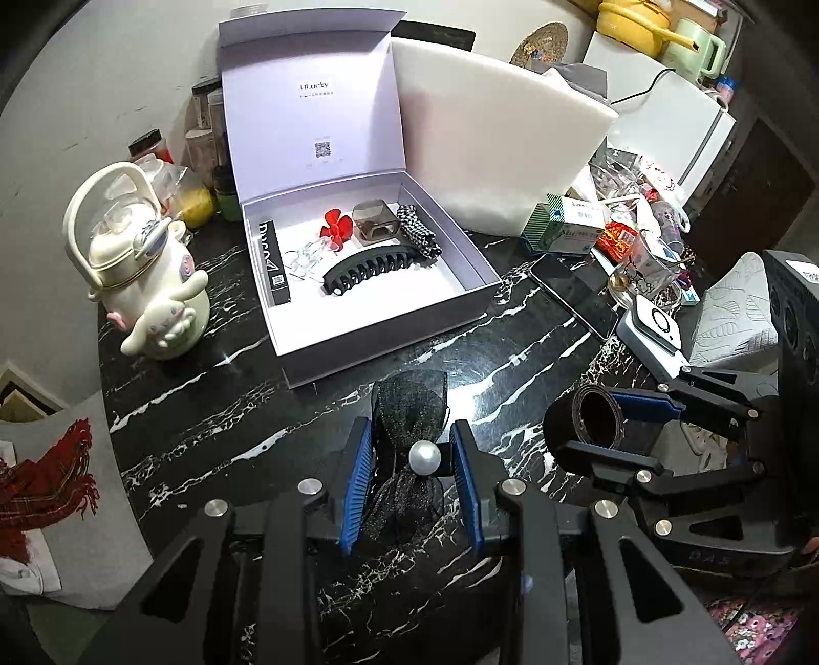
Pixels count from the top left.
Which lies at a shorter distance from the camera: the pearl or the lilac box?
The pearl is nearer.
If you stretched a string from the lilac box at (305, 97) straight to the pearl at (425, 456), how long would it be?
That's roughly 15.8 inches.
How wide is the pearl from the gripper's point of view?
0.4 inches, roughly.
